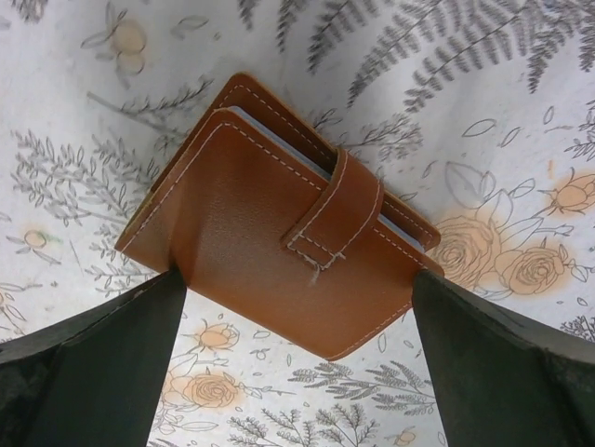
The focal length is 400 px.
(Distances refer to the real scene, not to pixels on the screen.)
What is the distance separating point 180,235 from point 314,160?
0.167 ft

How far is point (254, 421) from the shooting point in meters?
0.227

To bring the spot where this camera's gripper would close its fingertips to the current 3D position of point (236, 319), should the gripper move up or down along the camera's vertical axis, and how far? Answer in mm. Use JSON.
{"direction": "down", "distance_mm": 26}

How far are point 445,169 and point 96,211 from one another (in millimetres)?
141

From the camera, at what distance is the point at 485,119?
150mm

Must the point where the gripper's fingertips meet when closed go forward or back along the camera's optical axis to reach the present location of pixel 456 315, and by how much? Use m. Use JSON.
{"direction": "back", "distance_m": 0.043}

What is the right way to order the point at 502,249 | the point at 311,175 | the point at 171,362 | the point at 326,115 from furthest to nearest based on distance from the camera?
the point at 171,362
the point at 502,249
the point at 326,115
the point at 311,175

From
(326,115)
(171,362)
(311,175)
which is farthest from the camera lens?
(171,362)

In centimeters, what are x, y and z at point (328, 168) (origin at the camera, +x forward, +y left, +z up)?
(13.6, -1.1, 1.9)

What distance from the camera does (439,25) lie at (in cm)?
13.5

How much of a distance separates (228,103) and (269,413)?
17.4 centimetres

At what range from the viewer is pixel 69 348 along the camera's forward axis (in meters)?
0.077

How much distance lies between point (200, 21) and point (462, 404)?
138mm

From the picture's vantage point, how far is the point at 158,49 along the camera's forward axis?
0.136 meters

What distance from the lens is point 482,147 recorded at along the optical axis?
0.509 ft

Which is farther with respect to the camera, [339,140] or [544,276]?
[544,276]

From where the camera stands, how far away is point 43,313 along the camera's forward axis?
18.6cm

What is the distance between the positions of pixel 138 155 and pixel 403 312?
117 mm

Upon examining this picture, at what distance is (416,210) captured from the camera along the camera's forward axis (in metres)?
0.167

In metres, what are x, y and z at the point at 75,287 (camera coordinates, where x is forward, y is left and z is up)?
(0.180, 0.100, -0.029)

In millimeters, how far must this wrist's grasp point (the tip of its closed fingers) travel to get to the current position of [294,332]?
26

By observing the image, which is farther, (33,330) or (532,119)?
(33,330)

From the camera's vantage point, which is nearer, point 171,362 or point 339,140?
point 339,140

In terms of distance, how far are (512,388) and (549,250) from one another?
0.408 feet

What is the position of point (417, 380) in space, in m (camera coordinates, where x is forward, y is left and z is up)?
(0.215, -0.065, -0.085)

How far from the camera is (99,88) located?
0.462 feet

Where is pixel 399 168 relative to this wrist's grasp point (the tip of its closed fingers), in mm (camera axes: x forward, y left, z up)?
(9, -40, 42)
